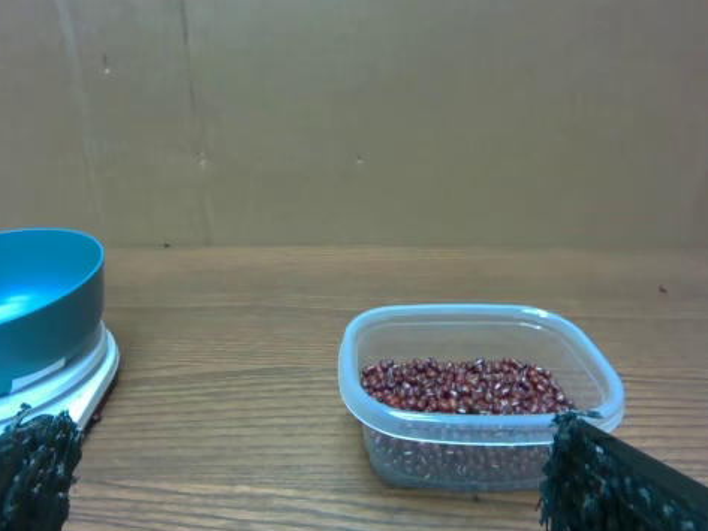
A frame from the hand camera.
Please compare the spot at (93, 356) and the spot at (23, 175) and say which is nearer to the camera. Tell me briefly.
Should be the spot at (93, 356).
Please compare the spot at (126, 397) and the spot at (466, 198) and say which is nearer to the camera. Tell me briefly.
Should be the spot at (126, 397).
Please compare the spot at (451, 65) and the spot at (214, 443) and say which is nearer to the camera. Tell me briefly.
Should be the spot at (214, 443).
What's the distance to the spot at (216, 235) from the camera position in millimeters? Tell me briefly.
It's roughly 623 mm from the lens.
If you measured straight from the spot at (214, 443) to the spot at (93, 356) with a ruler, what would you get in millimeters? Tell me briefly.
Close to 115 mm.
